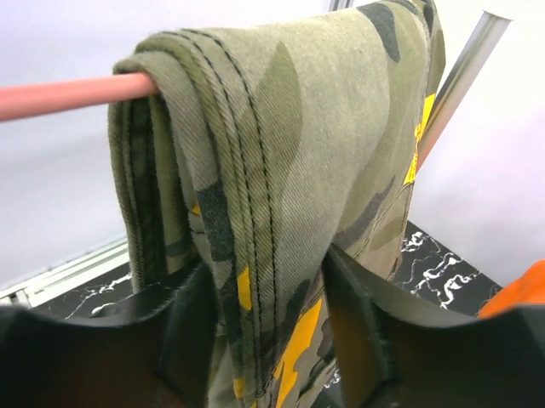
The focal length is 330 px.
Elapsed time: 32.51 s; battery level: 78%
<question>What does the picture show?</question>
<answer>A patterned piece of fabric is draped over a bar, with dark gripper fingers in front of it and a pale wall behind.</answer>
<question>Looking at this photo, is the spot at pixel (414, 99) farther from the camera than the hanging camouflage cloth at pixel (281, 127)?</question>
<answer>yep</answer>
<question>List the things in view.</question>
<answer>Camouflage cloth, pink bar, grey pole, gripper fingers, marbled floor, pale wall, orange object</answer>
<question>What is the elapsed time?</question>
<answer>32.51 s</answer>
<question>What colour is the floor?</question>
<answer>The floor is black with white marbling.</answer>
